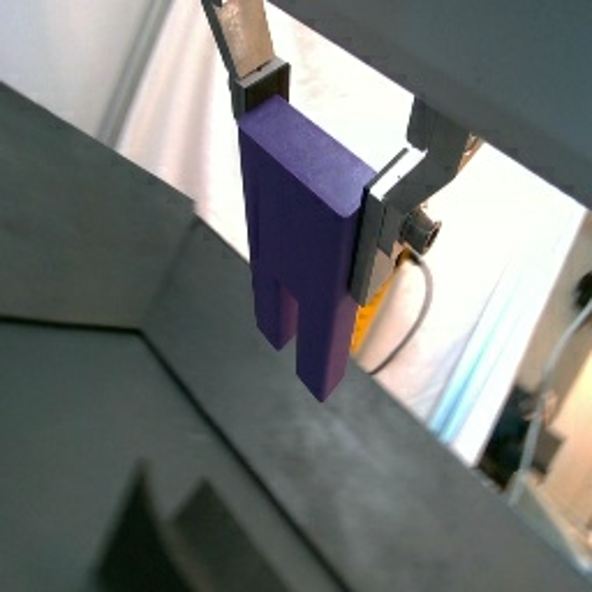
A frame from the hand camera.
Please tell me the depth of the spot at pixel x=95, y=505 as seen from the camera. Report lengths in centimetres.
29.6 centimeters
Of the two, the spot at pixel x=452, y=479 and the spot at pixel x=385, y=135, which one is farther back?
The spot at pixel x=385, y=135
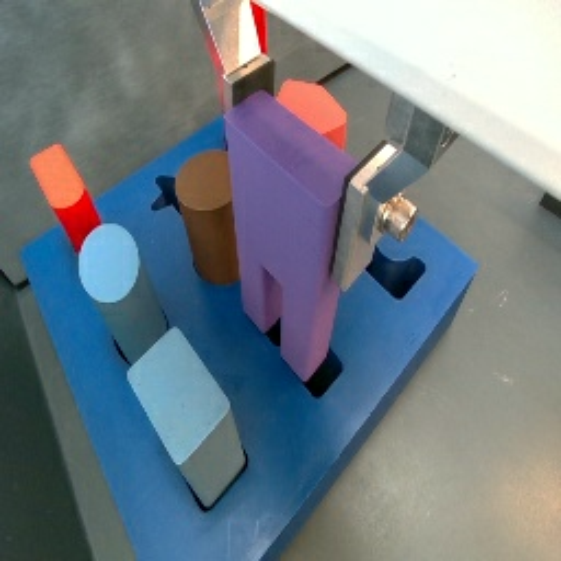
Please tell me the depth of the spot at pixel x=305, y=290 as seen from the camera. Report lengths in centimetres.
15.1 centimeters
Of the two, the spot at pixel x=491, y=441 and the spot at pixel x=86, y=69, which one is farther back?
The spot at pixel x=86, y=69
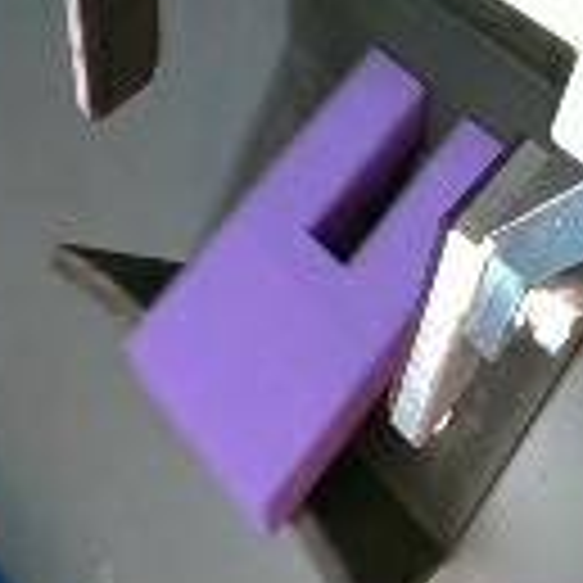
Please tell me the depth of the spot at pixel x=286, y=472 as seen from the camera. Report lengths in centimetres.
16.7 centimeters
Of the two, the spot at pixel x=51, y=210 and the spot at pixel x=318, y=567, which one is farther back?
The spot at pixel x=51, y=210
